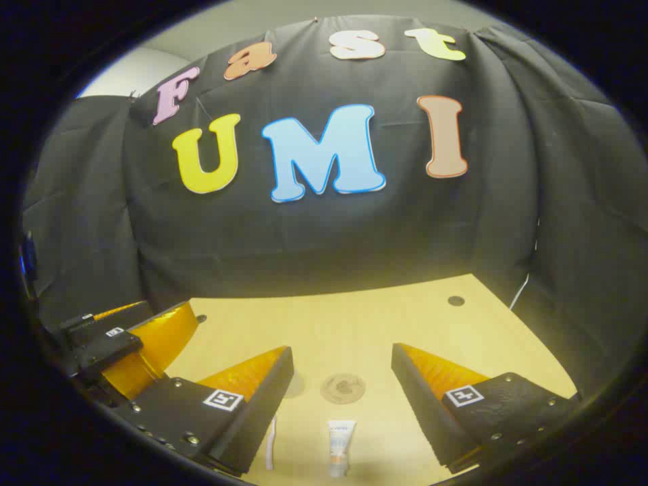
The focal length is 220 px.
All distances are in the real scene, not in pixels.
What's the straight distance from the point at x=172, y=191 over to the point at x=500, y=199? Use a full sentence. distance from the point at x=172, y=191 to the point at x=500, y=199 is roughly 1.153 m
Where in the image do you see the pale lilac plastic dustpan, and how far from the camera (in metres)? No pale lilac plastic dustpan in view, so I can't say.
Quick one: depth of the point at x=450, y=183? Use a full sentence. The picture puts the point at x=450, y=183 at a depth of 0.581 m.
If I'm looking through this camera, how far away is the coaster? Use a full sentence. Seen from the camera, the coaster lies at a depth of 0.337 m.
